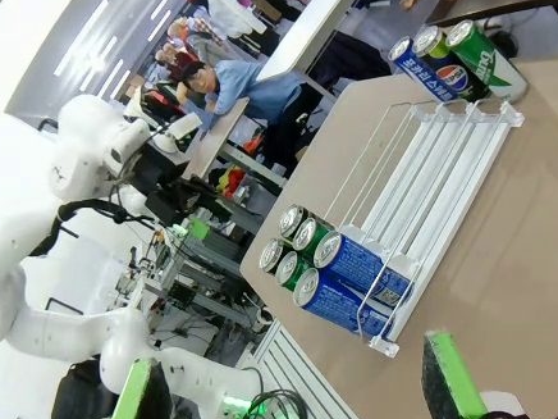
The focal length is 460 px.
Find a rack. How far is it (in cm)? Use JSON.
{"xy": [411, 204], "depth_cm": 72.1}
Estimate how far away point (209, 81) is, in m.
2.767
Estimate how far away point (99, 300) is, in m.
2.618
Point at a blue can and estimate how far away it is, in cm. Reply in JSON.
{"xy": [320, 295], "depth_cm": 55.8}
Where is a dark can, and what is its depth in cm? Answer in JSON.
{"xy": [431, 48], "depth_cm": 64.5}
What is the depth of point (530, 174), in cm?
54.9
